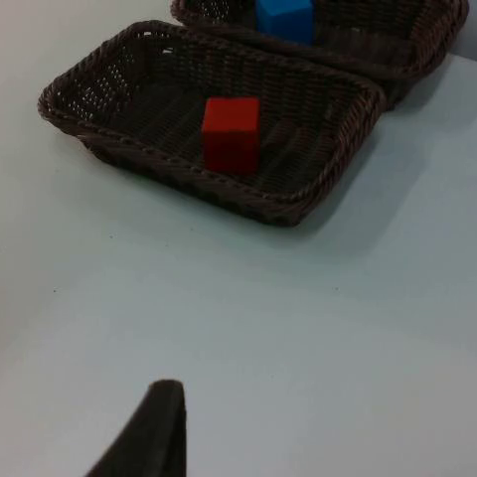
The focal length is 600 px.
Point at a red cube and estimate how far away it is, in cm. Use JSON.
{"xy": [230, 133], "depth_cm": 53.1}
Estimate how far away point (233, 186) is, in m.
0.486
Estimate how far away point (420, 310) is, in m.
0.474
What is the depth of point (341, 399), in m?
0.425
